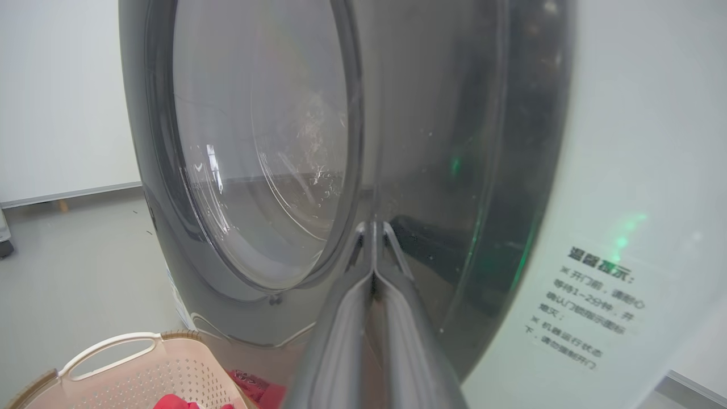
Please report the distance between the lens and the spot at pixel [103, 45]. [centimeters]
I'd estimate 78.4 centimeters.

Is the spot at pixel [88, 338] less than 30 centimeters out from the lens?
nope

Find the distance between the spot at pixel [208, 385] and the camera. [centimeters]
37.6 centimeters.

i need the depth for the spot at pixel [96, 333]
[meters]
Looks like 0.541 meters.

